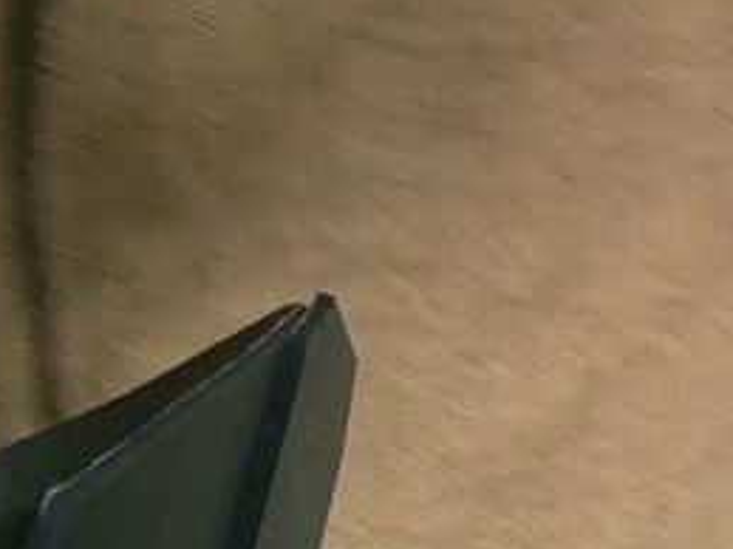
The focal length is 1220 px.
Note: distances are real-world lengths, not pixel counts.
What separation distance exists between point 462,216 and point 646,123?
32 mm

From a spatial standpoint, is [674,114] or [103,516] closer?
[103,516]

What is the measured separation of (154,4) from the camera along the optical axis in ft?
0.498

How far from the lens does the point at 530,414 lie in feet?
0.655

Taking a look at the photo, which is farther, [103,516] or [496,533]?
[496,533]

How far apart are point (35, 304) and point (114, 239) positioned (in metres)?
0.012

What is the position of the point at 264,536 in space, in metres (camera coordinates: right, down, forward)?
(-0.009, 0.025, 0.128)

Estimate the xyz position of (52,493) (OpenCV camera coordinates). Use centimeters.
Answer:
(-2.1, 1.5, 9.6)

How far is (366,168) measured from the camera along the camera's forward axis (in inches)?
6.70

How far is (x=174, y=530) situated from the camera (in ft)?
0.354

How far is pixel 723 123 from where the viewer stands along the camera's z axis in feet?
0.617

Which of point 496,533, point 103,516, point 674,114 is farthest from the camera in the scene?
point 496,533

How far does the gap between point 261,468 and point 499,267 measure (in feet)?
0.223

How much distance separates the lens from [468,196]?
0.583 feet

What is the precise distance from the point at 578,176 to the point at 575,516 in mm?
64

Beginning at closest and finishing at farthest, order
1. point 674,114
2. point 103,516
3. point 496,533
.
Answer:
point 103,516 → point 674,114 → point 496,533

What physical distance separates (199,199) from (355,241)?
2.2 centimetres

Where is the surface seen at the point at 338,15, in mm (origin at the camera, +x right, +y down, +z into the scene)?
(-3, -33, 159)

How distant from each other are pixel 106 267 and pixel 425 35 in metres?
0.050

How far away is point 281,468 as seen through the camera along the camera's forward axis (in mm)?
132

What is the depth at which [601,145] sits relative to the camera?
0.596ft

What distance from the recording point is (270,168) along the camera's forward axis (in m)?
0.166
